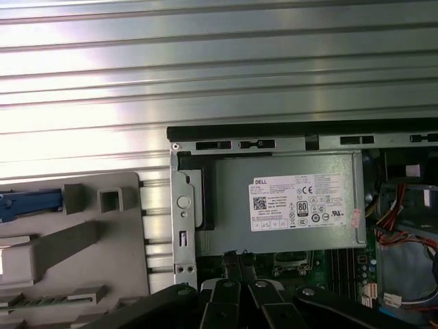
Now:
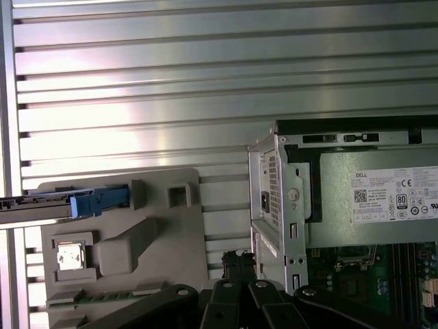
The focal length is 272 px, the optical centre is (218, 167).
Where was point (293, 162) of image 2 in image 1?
[183, 170]
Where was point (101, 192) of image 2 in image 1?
[14, 198]
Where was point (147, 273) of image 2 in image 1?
[86, 277]
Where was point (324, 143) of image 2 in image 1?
[218, 150]
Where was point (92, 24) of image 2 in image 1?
[32, 27]
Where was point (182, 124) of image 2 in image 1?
[123, 128]
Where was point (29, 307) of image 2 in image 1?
out of view
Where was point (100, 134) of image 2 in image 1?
[41, 138]
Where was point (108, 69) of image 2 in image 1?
[49, 73]
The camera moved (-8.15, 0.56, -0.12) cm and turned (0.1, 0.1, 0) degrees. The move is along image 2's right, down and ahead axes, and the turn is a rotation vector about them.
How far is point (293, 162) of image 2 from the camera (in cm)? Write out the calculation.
In image 1: (183, 170)
Lens distortion: small
With the camera's turn undone = (183, 170) rotated by (-0.1, -0.1, 0) degrees = (183, 170)
Parallax in x = 183 - 293 = -110 px
Pixels from centre = 183 - 218 = -35 px
Depth = (focal length · move right - pixels from centre · move ahead) / parallax = (272 · (-8.15) - (-35) · (-0.12)) / (-110) = (-2216.8 - 4.2) / (-110) = -2221 / (-110) = 20.2 cm
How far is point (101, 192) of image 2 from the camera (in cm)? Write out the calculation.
In image 1: (14, 198)
Lens distortion: small
With the camera's turn undone = (14, 198) rotated by (-0.1, -0.1, 0) degrees = (13, 199)
Parallax in x = 13 - 101 = -88 px
Pixels from centre = 13 - 218 = -205 px
Depth = (focal length · move right - pixels from centre · move ahead) / parallax = (272 · (-8.15) - (-205) · (-0.12)) / (-88) = (-2216.8 - 24.6) / (-88) = -2241.4 / (-88) = 25.5 cm
